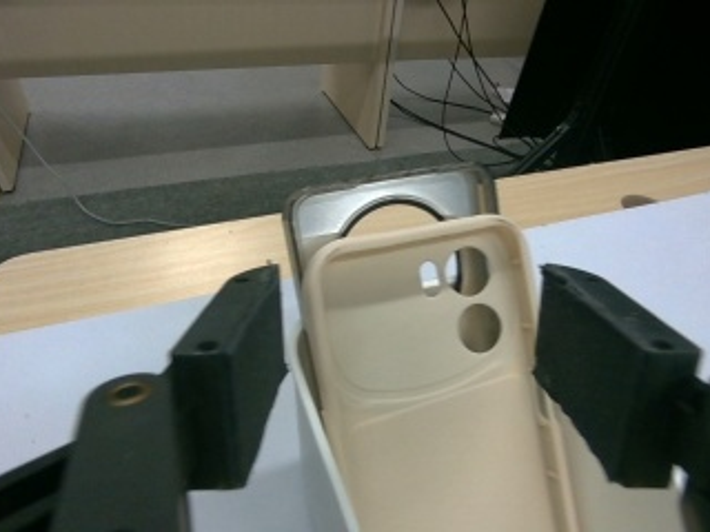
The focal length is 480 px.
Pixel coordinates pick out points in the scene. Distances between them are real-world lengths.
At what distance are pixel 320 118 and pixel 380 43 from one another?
490mm

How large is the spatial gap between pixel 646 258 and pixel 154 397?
39.4 cm

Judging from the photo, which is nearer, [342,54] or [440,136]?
[342,54]

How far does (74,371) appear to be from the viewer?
26.0 centimetres

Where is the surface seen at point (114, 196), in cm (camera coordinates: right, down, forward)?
(-73.0, -21.2, 148.4)

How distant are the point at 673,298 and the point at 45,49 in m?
1.521

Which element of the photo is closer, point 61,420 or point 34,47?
point 61,420

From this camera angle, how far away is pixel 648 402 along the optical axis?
7.0 centimetres

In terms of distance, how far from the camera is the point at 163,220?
1418mm

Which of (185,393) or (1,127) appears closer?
(185,393)

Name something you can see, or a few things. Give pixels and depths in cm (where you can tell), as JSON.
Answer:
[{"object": "beige case", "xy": [435, 366], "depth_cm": 17.1}, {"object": "clear grey case", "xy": [391, 205]}]

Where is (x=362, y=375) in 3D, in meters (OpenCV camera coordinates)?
(0.003, 0.038, 0.165)

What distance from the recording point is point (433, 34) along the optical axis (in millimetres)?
1540

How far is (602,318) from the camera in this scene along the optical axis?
0.079 m

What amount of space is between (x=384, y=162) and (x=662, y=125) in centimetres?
86.2

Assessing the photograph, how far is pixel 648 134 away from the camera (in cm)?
125.2

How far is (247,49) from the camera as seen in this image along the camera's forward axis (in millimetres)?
1425

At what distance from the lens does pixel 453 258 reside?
0.178 m
